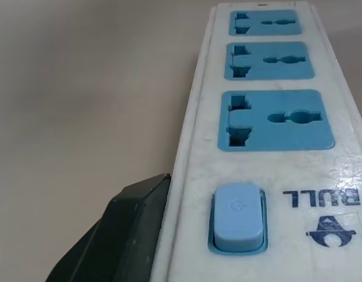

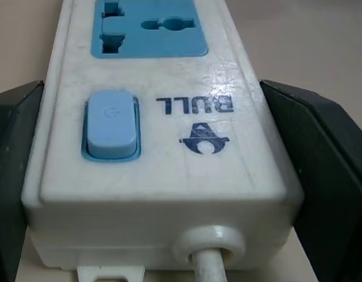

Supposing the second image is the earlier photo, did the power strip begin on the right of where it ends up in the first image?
no

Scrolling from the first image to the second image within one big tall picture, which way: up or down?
down

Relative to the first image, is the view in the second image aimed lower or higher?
lower

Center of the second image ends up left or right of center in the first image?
right

